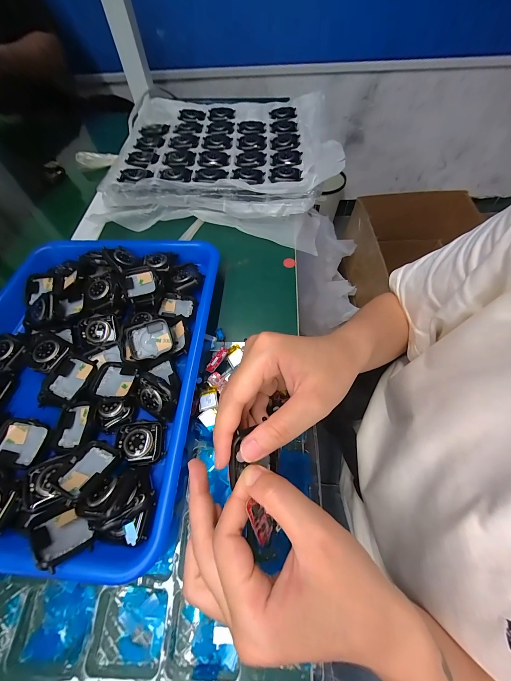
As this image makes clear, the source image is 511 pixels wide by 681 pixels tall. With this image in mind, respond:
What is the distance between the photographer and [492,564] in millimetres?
160

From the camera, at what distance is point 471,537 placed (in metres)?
0.173

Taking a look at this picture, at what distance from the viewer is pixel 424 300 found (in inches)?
10.78

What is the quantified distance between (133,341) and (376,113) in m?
1.048

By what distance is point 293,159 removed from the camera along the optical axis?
393 millimetres

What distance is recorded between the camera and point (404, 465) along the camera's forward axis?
24.3 centimetres

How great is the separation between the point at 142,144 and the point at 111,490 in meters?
0.482

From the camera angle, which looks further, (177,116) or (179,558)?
(177,116)

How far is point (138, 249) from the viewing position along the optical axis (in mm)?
340

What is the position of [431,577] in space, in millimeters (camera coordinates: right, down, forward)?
(131, 177, 199)

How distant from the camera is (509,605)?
148 mm

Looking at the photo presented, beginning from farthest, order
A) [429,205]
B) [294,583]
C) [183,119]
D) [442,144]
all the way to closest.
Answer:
[442,144] > [429,205] > [183,119] > [294,583]

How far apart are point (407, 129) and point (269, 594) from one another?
1.247 meters

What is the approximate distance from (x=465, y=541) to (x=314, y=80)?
41.73 inches

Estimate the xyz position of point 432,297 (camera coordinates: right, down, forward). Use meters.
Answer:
(0.174, -0.043, 0.263)

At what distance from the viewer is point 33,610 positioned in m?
0.196

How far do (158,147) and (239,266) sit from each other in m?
0.246

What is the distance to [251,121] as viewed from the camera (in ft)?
1.453

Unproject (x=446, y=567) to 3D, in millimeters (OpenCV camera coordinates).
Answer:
(133, 158, 186)

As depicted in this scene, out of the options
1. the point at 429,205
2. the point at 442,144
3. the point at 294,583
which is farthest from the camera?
the point at 442,144

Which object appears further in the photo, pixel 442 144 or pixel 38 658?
pixel 442 144

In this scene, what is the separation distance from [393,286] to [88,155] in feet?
1.844

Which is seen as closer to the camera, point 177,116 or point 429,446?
point 429,446
